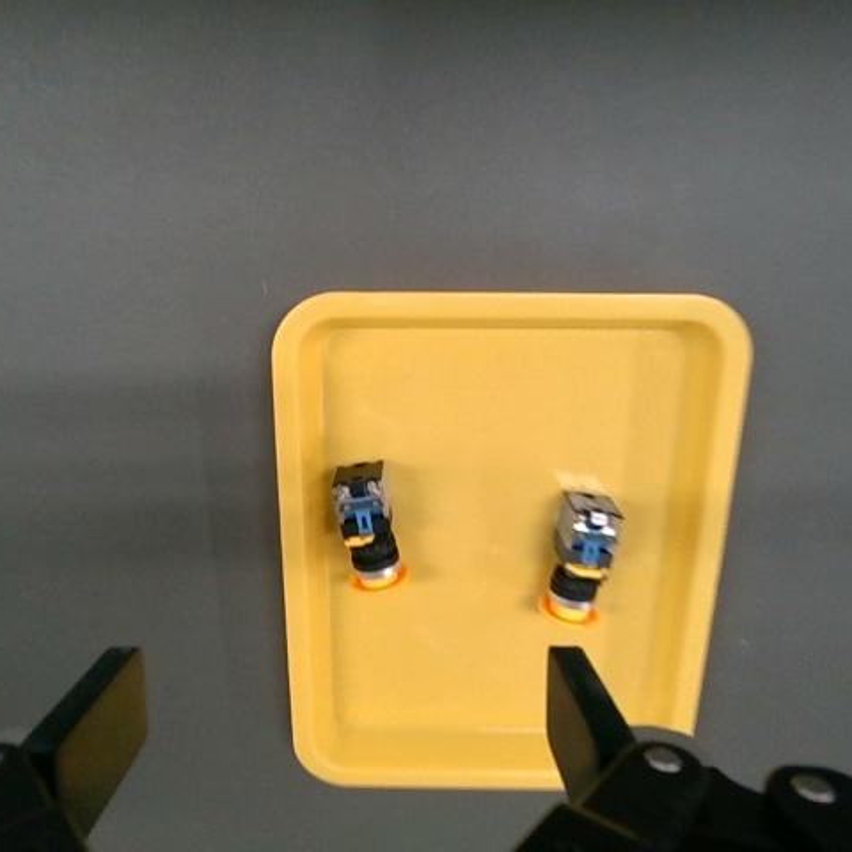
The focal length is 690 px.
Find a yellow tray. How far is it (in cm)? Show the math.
Pixel: (497, 400)
Opposite edges: (283, 540), (723, 540)
Apparent size = 723 - 283 = 440 px
Real size ≈ 26.6 cm
Distance = focal length * real size / apparent size = 690 * 26.6 / 440 = 41.7 cm
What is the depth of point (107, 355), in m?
0.42
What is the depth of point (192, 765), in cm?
51.0
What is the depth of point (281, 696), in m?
0.49
